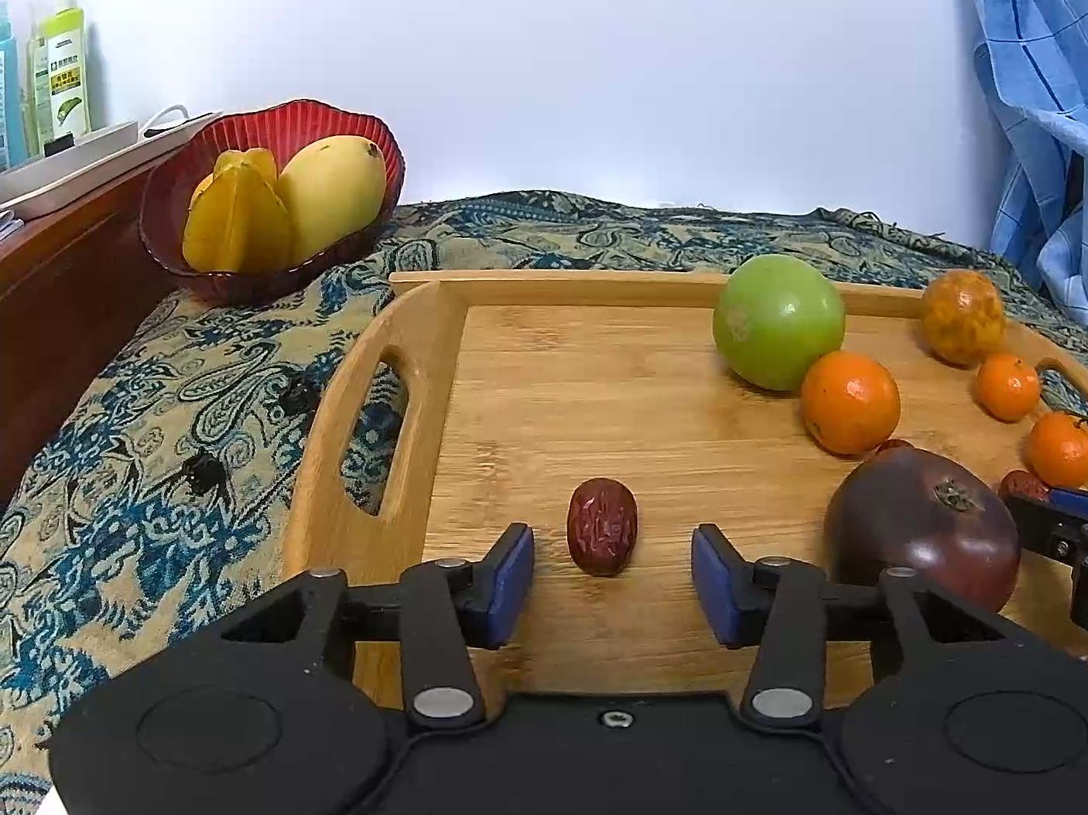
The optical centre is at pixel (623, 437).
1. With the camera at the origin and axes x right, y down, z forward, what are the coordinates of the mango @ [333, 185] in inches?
(-7.4, -5.5, 13.1)
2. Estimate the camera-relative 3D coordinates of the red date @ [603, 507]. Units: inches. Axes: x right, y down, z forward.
(-0.1, 1.3, 6.9)
